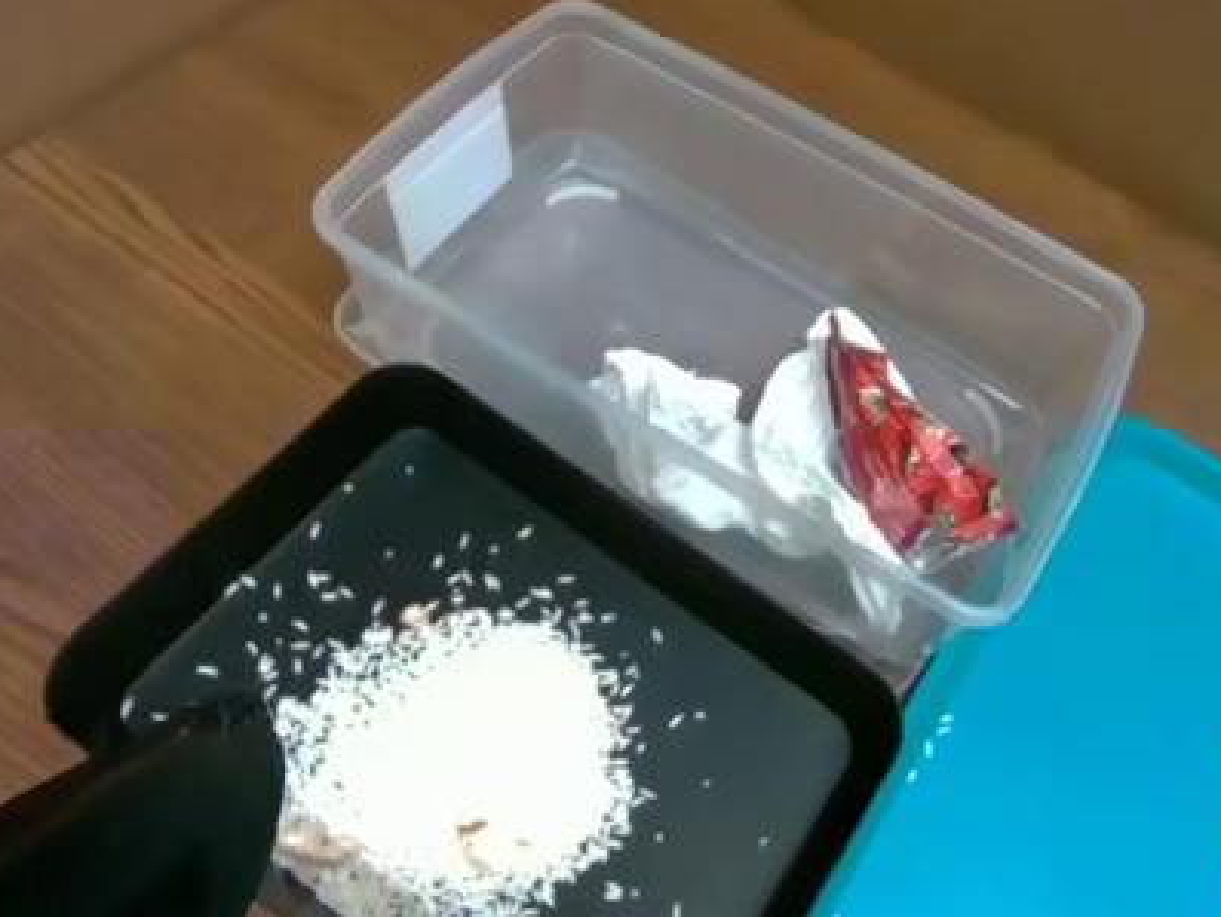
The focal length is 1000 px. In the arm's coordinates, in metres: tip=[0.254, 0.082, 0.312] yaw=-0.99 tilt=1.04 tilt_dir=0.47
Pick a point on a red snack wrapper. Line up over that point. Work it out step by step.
Red snack wrapper: at (924, 486)
Spot straight below the gripper: below the image
Gap right in the image ≈ 0.119 m
Gap up in the image ≈ 0.173 m
Image right, in the arm's axes = (cos(yaw), sin(yaw)) = (cos(-0.99), sin(-0.99)) = (0.549, -0.836)
Image up, in the arm's axes = (-sin(yaw), cos(yaw)) = (0.836, 0.549)
Move = gap right × image right + gap up × image up = 0.119 × (0.549, -0.836) + 0.173 × (0.836, 0.549) = (0.210, -0.005) m
Goal = tip + move = (0.254, 0.082) + (0.210, -0.005) = (0.464, 0.077) m
Length of the move = √(0.210² + (-0.005)²) = 0.210 m
Lined up to begin with (within 0.02 m)? 0.210 ≥ 0.02, so no
